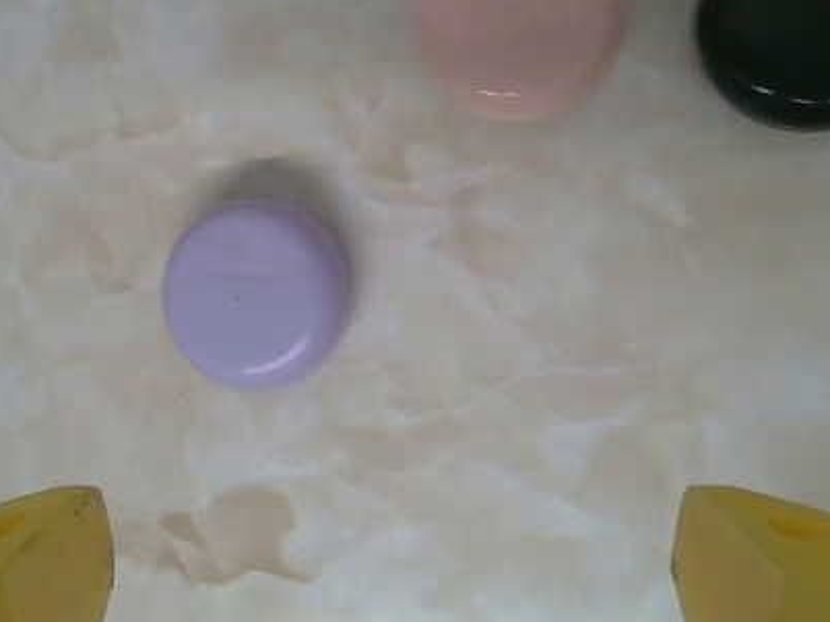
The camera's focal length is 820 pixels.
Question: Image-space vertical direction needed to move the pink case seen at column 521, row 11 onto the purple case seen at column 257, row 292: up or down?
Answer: down

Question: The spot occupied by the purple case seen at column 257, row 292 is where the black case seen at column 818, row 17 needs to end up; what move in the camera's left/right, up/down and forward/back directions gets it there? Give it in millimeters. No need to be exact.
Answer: left 124 millimeters, down 61 millimeters and forward 30 millimeters

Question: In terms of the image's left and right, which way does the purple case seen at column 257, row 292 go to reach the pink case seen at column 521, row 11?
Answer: right

